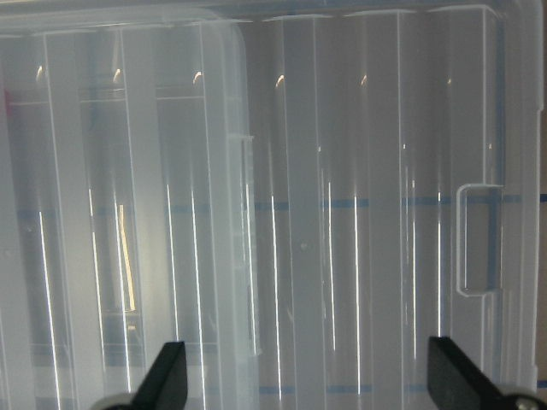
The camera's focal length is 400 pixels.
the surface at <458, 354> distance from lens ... 13 cm
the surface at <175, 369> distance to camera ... 13 cm
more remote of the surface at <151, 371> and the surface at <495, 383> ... The surface at <495, 383>
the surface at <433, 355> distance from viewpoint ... 14 cm
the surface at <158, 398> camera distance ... 11 cm
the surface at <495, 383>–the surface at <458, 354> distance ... 44 cm
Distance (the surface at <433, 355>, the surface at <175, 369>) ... 9 cm
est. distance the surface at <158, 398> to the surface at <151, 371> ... 1 cm
